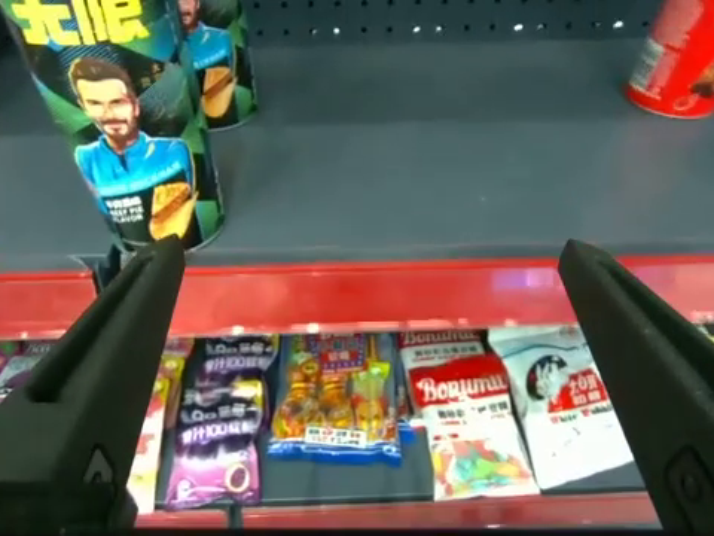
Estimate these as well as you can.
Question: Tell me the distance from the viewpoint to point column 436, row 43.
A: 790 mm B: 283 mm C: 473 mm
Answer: C

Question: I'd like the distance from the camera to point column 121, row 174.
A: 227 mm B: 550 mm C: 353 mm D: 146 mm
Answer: A

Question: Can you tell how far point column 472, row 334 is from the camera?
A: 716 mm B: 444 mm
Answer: A

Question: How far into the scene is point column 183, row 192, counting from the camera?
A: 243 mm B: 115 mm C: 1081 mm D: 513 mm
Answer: A

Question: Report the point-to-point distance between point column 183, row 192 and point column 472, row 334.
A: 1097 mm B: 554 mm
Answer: B

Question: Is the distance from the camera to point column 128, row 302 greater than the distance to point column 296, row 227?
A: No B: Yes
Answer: A

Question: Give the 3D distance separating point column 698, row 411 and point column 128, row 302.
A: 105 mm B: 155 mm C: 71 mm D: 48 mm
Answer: A

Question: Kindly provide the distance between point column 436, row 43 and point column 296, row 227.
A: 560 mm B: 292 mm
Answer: B

